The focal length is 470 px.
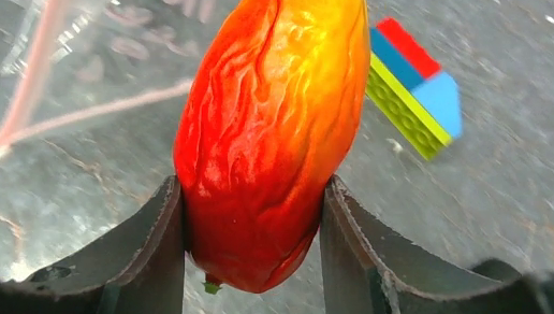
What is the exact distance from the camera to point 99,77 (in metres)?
0.363

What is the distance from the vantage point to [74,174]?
1.085 ft

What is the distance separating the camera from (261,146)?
0.407ft

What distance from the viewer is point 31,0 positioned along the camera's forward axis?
0.385m

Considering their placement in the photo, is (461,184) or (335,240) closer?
(335,240)

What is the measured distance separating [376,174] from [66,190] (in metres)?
0.229

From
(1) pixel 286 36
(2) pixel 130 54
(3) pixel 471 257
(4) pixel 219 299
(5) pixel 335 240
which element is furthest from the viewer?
(2) pixel 130 54

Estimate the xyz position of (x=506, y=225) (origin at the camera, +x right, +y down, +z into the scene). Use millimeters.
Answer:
(173, 51, 359)

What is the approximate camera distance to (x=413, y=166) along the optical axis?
1.210ft

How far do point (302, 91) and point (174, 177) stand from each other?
44 mm

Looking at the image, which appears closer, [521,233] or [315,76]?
[315,76]

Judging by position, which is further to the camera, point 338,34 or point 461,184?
point 461,184

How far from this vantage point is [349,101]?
13.3cm

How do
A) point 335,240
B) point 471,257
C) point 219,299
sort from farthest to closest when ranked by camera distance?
point 471,257 → point 219,299 → point 335,240

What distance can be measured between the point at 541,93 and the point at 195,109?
0.383 meters

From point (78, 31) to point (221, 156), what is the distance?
31.0 centimetres

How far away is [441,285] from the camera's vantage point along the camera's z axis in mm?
69

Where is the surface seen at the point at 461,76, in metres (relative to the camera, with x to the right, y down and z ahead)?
(0.162, -0.071, 0.409)

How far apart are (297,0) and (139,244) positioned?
0.077m

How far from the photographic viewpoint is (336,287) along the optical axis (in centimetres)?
10.1

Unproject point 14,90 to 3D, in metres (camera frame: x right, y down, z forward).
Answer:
(-0.205, -0.052, 0.351)

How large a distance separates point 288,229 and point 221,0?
0.324 meters

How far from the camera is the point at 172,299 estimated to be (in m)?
0.093
